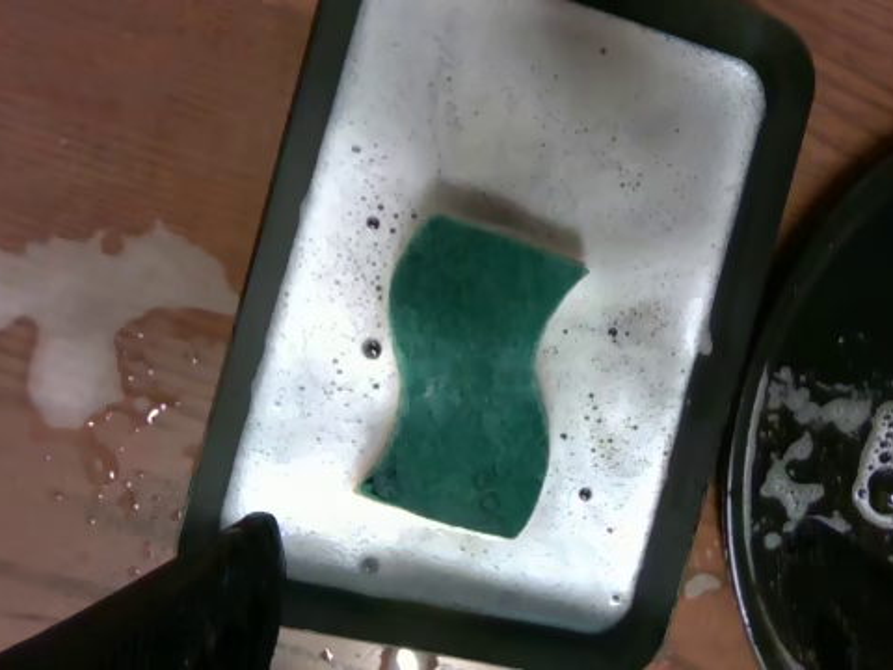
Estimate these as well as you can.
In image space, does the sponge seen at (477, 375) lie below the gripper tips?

No.

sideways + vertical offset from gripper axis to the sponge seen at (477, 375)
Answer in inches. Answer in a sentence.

Move the gripper 0.9 inches to the left and 1.8 inches down.

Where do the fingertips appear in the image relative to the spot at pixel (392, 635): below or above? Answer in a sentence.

The fingertips appear above the spot at pixel (392, 635) in the image.

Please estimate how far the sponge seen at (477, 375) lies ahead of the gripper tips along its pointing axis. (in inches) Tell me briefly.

5.3 inches from the fingertips.

